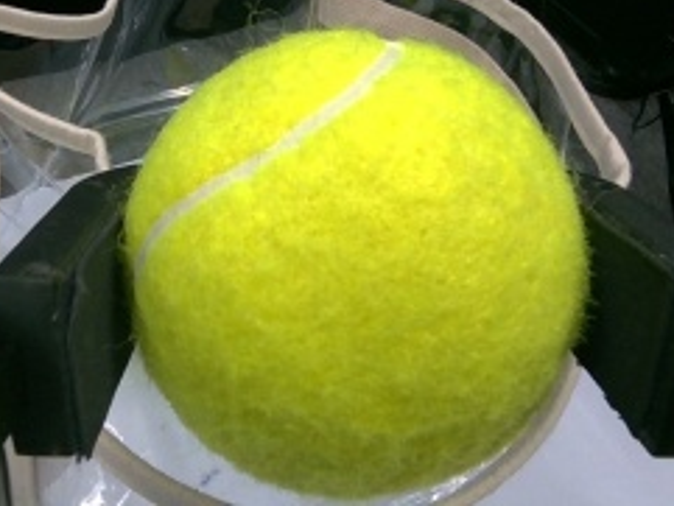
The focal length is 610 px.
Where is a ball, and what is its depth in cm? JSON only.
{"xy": [356, 255], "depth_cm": 6.6}
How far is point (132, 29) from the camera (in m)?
0.31
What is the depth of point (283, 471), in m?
0.08
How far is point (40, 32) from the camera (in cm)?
23.8
